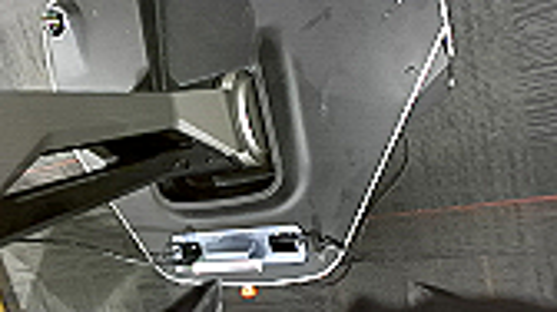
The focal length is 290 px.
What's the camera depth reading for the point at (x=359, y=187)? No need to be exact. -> 38 cm
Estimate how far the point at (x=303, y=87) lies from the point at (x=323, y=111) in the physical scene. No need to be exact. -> 4 cm
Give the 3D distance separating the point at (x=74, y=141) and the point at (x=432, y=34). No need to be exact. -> 39 cm
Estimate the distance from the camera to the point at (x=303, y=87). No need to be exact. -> 39 cm
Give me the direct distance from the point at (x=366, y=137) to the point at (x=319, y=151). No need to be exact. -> 6 cm
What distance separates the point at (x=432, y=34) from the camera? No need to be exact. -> 34 cm
